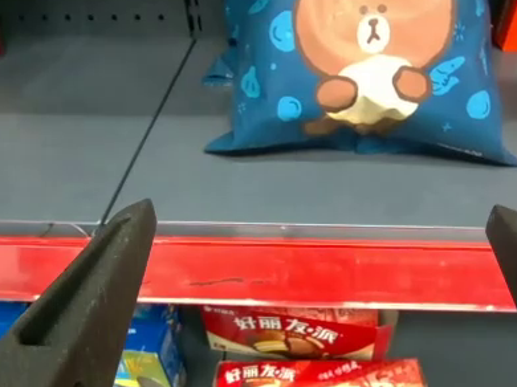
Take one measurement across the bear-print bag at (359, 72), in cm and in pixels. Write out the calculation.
Physical size: about 15.2 cm
Endpoints: (235, 67), (495, 78)
Size in pixels = sqrt((495 - 235)^2 + (78 - 67)^2) = 260 px
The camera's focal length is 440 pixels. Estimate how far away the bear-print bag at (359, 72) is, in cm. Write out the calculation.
Depth = focal length * physical size / size in pixels = 440 * 15.2 / 260 = 25.7 cm
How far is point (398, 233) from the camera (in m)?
0.233
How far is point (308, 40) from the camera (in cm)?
23.5
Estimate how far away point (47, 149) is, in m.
0.305
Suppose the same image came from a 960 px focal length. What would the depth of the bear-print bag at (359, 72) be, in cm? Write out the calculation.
Depth = focal length * physical size / size in pixels = 960 * 15.2 / 260 = 56.1 cm
